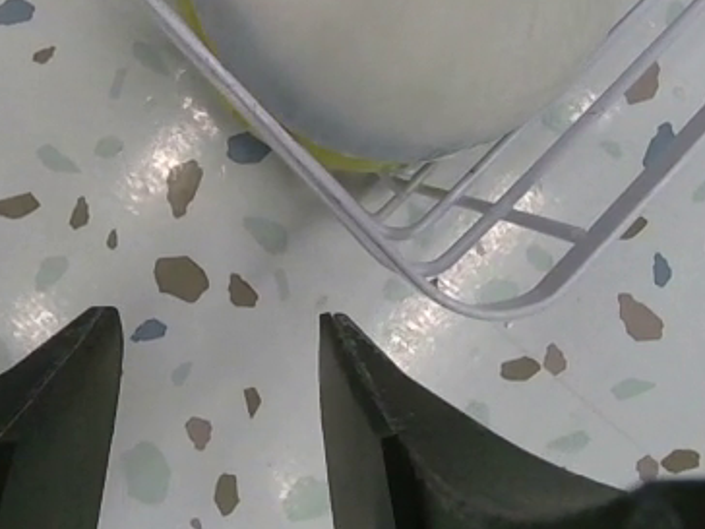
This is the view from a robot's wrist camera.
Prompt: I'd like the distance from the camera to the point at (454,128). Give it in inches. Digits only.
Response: 7.0

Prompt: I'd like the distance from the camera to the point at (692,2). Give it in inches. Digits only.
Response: 10.9

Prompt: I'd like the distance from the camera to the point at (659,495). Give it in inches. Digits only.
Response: 1.4

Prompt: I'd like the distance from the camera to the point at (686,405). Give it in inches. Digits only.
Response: 11.2

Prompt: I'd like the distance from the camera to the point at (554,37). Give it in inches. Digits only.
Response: 6.6

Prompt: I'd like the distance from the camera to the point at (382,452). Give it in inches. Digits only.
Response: 3.3

